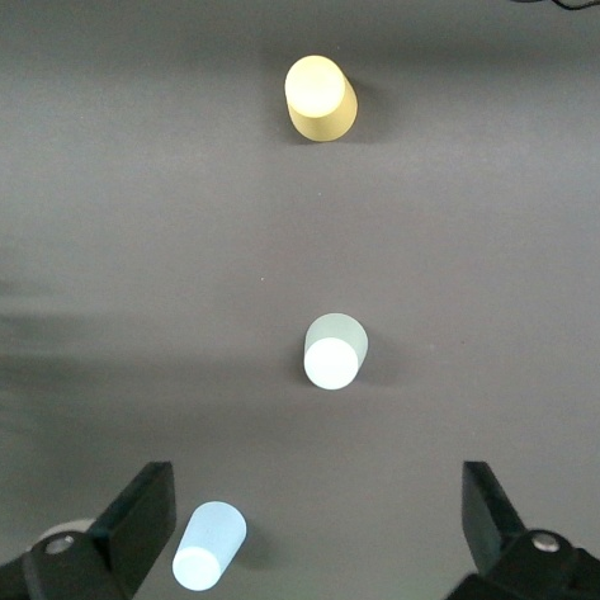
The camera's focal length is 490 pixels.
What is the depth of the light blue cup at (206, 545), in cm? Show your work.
Actual size ≈ 6.6 cm
Edges: (183, 534), (232, 558)
Size in the image = sqrt((232 - 183)^2 + (558 - 534)^2) = 55 px
Depth = focal length * actual size / size in the image = 490 * 6.6 / 55 = 58.8 cm
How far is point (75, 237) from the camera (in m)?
0.59
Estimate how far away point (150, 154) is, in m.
0.57
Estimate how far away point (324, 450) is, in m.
0.62
